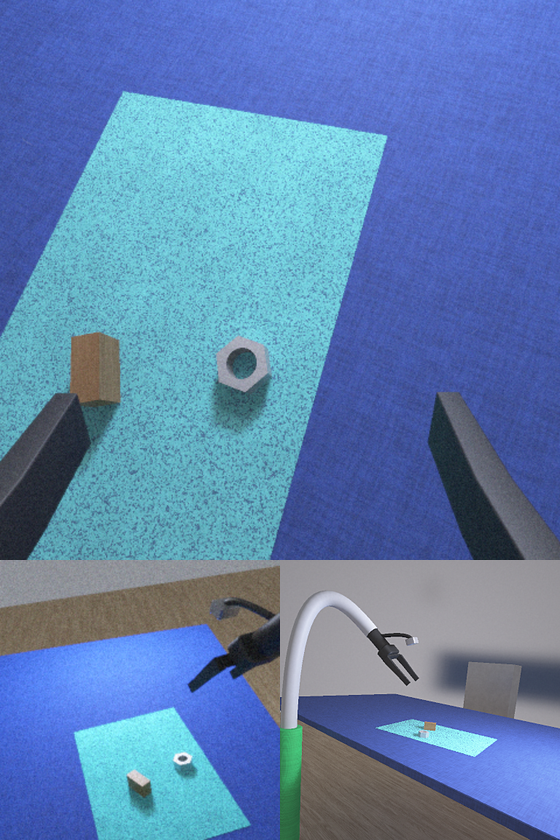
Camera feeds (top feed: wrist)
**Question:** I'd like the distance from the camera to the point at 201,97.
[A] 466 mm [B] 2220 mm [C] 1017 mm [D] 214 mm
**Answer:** [A]

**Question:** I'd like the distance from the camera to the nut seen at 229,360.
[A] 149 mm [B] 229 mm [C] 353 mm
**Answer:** [C]

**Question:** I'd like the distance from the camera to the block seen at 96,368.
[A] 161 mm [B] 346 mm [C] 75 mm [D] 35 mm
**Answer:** [B]

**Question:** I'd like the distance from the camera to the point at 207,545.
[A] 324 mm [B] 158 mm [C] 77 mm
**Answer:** [A]

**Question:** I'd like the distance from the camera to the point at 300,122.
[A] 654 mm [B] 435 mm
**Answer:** [B]

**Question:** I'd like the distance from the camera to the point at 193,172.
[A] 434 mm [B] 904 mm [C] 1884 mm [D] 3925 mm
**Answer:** [A]

